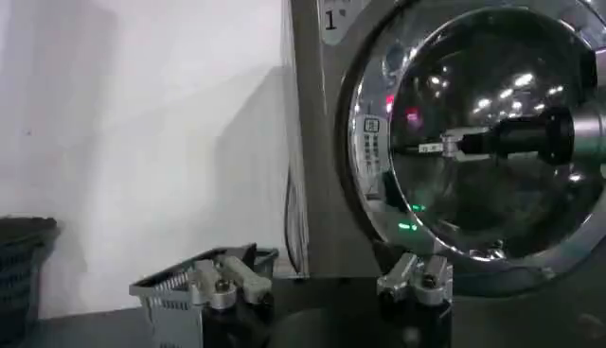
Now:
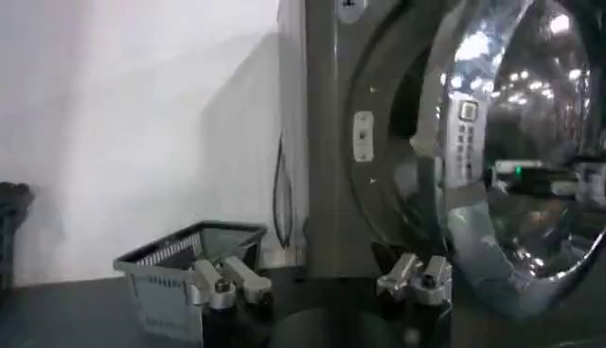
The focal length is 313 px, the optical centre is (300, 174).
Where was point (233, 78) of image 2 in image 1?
[241, 110]
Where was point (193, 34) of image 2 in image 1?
[204, 73]
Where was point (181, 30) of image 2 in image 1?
[193, 71]
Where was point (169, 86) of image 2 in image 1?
[183, 122]
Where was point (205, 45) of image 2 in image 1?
[216, 83]
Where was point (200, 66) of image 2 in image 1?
[211, 102]
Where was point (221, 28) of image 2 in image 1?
[229, 66]
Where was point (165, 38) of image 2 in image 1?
[179, 79]
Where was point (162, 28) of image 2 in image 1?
[176, 71]
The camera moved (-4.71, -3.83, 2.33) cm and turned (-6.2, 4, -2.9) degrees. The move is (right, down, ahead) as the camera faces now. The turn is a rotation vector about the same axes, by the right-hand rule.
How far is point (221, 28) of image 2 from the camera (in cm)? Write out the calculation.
In image 1: (229, 66)
Lens distortion: small
Corrected for the turn = (229, 66) rotated by (6.2, -4, 2.9) degrees = (209, 20)
Shift in x = 209 − 221 = -12 px
Pixels from centre = 209 − 300 = -91 px
Depth = (focal length × move right − pixels from centre × move ahead) / shift = (313 × (-4.71) − (-91) × 2.33) / (-12) = (-1474.23 − (-212.03)) / (-12) = -1262.2 / (-12) = 105.2 cm
